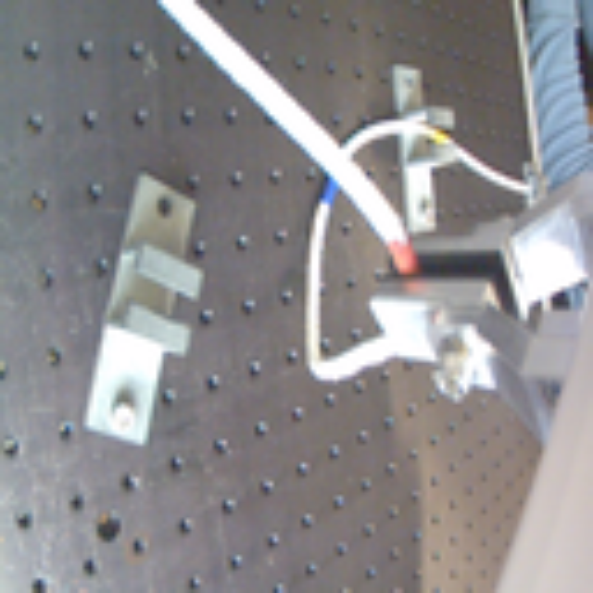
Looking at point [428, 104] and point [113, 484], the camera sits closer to point [113, 484].
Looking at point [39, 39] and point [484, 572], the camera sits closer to point [39, 39].
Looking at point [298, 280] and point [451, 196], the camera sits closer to point [298, 280].
